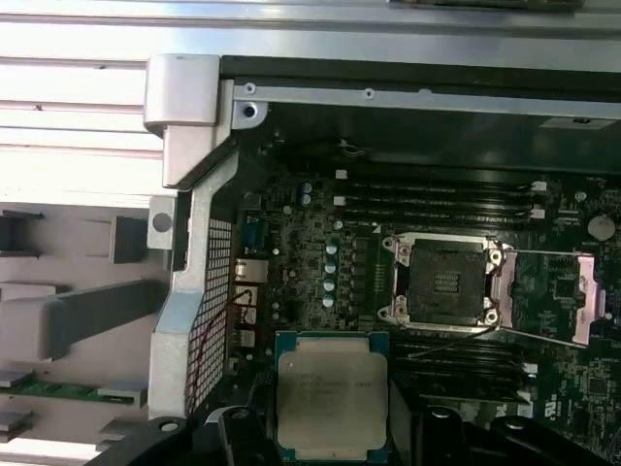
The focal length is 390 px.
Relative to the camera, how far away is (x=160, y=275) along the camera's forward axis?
12.94 inches

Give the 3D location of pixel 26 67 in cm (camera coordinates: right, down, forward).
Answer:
(-25.7, -15.6, 34.6)

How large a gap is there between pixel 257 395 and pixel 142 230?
0.240 m

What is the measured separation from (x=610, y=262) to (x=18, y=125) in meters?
0.517

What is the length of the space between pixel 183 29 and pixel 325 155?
17.7 centimetres

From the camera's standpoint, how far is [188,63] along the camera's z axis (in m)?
0.163

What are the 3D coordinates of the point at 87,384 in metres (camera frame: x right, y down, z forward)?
(-0.192, 0.127, 0.331)

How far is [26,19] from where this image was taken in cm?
34.7

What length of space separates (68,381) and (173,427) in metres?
0.299

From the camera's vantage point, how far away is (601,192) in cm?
29.7

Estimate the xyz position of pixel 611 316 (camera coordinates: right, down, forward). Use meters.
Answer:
(0.235, 0.060, 0.295)

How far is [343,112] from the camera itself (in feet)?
0.567

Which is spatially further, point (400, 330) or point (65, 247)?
point (65, 247)

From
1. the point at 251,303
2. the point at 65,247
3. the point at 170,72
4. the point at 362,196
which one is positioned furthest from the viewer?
the point at 65,247

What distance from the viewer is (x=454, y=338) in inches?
11.87

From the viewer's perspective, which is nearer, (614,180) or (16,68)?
(614,180)

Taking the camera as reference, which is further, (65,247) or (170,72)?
(65,247)

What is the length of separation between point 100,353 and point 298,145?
0.813 feet

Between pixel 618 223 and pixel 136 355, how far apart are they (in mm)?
408

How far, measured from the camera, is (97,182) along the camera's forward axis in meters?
0.341

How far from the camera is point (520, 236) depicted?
0.985 ft

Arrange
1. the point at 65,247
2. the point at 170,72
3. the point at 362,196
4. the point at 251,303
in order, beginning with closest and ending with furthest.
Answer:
the point at 170,72, the point at 251,303, the point at 362,196, the point at 65,247

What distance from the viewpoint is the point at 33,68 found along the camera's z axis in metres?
0.346
